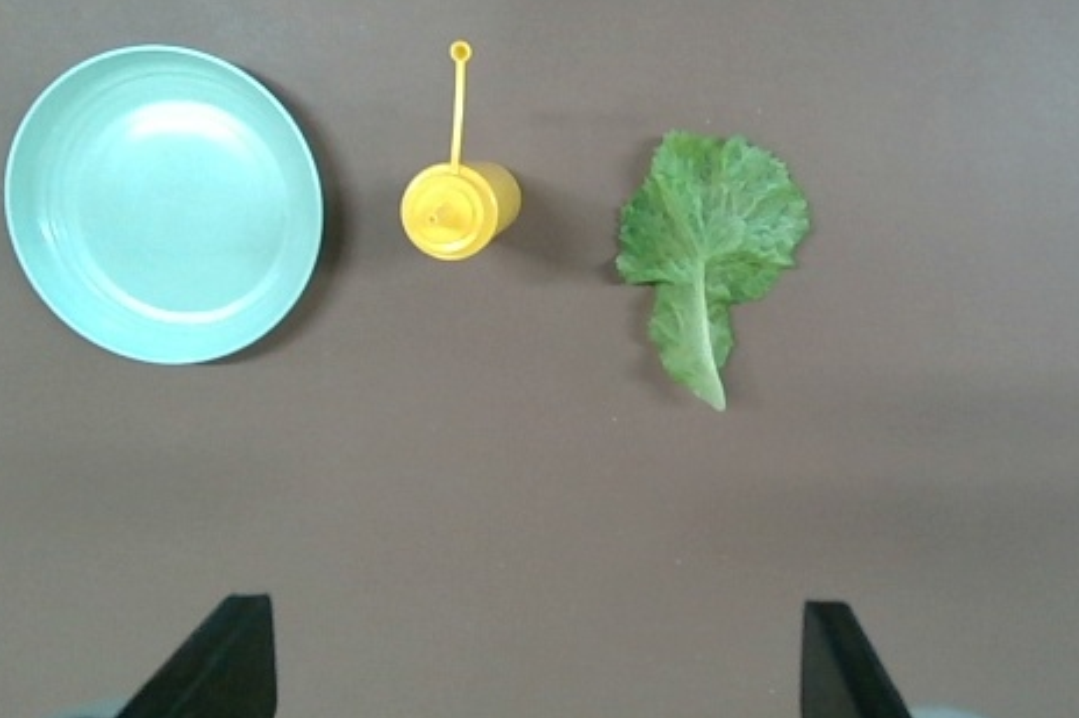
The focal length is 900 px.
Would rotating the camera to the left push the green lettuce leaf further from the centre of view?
yes

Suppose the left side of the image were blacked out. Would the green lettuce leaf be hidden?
no

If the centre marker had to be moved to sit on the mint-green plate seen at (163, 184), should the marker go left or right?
left

